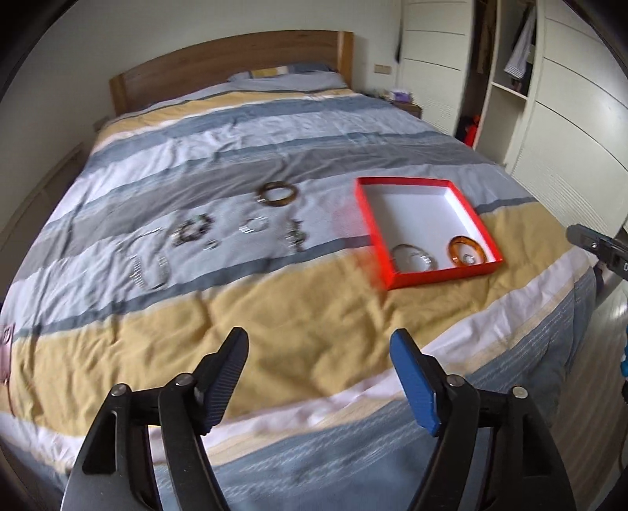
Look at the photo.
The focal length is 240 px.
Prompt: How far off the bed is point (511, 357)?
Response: approx. 1.6 centimetres

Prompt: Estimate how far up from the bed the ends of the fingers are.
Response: approx. 12.5 centimetres

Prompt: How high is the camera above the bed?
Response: approx. 24.8 centimetres

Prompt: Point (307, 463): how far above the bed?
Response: approx. 1.8 centimetres

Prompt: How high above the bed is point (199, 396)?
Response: approx. 17.4 centimetres

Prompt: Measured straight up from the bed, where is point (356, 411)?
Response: approx. 0.0 centimetres

